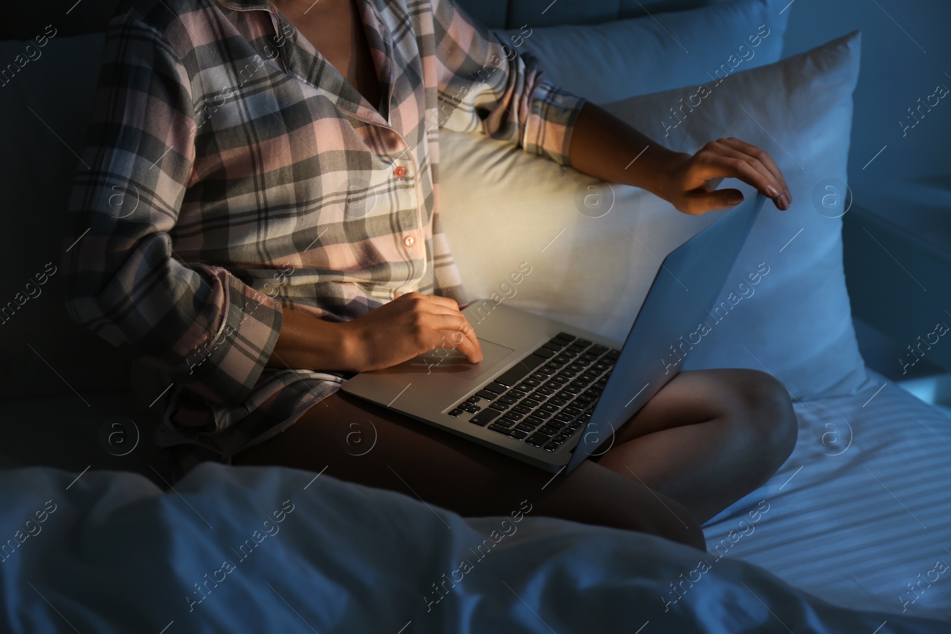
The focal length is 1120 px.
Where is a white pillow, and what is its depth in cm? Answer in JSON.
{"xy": [649, 228], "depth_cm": 131.7}
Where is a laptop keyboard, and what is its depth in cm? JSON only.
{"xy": [544, 391], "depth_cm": 113.3}
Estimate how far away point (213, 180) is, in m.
1.093
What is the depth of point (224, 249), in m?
1.109
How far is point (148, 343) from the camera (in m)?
1.043
